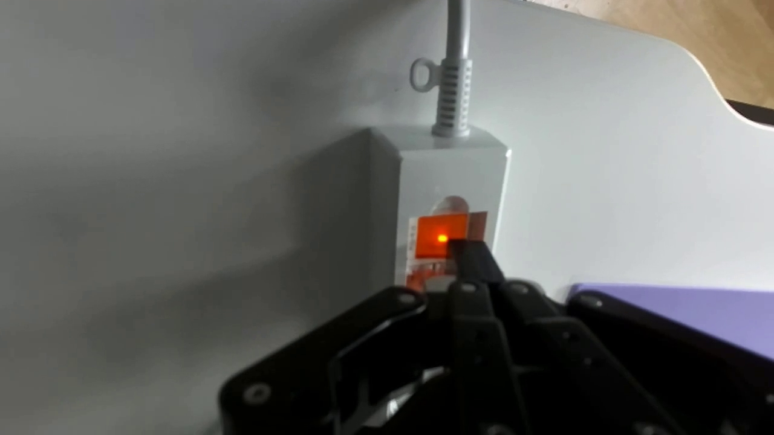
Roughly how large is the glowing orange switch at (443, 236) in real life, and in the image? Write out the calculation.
Physical size ≈ 2.2 cm
Edge pixels: (416, 236), (466, 236)
Apparent size = 466 - 416 = 50 px
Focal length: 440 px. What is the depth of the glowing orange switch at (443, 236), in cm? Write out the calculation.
Distance from the camera = focal length × physical size / apparent size = 440 × 2.2 / 50 = 19.4 cm
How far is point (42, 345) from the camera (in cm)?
20.2
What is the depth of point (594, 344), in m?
0.096
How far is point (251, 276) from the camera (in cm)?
21.3
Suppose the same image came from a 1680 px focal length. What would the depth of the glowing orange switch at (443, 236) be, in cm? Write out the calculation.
Distance from the camera = focal length × physical size / apparent size = 1680 × 2.2 / 50 = 73.9 cm
